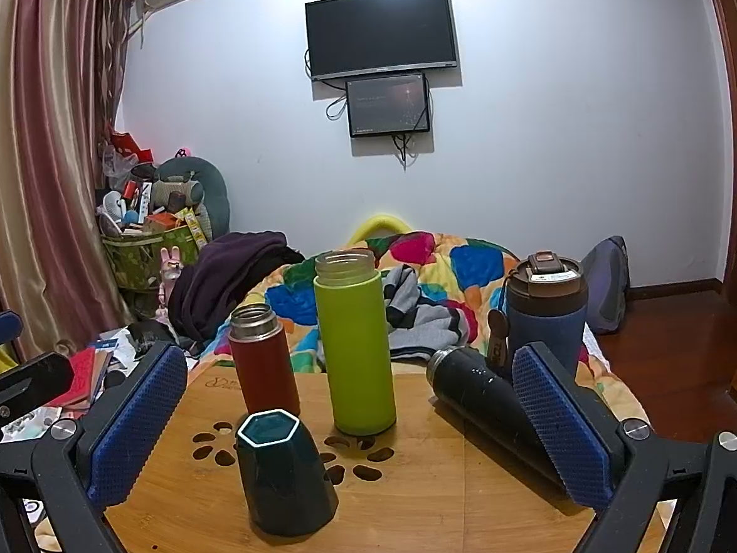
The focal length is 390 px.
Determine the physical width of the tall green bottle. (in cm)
approx. 6.0 cm
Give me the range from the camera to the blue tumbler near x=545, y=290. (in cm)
approx. 30.2 cm
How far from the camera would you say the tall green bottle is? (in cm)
approx. 33.1 cm
